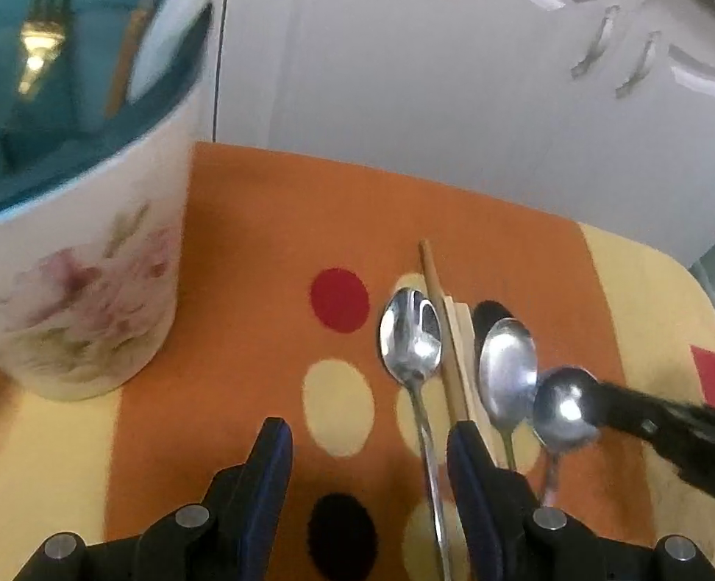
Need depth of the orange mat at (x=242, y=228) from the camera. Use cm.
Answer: Estimated at 22.3 centimetres.
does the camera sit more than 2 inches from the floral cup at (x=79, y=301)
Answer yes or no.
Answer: yes
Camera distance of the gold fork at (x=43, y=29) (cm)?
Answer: Depth: 11.3 centimetres.
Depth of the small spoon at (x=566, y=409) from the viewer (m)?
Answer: About 0.187 metres from the camera.
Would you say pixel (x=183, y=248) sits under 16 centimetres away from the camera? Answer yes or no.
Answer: no
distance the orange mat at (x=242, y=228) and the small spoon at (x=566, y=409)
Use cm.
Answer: Approximately 18.0 centimetres.
